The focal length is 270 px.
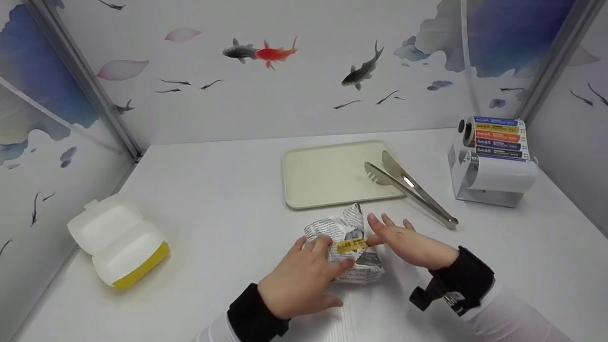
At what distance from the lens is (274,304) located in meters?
0.351

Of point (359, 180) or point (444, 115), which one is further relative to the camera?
point (444, 115)

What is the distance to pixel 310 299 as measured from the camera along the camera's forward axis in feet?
1.239

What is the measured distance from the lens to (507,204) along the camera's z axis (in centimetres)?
59.7

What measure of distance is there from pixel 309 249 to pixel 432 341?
238 millimetres

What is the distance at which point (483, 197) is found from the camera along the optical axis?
0.617m

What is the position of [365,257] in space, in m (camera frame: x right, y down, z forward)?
(0.112, 0.157, 0.483)

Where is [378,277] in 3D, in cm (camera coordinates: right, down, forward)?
(13.4, 19.1, 47.8)

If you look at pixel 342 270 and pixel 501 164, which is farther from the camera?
pixel 501 164

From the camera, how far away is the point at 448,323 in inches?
17.13

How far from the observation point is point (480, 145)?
59.0 centimetres

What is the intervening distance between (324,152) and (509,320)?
0.540m

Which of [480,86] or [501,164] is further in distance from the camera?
[480,86]

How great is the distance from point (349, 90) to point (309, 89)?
0.373 feet

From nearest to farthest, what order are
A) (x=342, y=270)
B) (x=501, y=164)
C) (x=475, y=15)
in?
(x=342, y=270) → (x=501, y=164) → (x=475, y=15)

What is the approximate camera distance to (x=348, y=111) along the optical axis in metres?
0.792

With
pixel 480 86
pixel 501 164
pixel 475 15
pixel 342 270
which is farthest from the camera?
pixel 480 86

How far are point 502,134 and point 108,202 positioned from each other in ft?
3.070

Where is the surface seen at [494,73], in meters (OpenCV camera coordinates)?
(0.509, -0.261, 0.712)

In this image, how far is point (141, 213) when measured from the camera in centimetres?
61.6

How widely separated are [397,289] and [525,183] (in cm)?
34.0

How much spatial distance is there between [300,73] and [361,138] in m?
0.266

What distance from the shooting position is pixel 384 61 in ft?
2.294
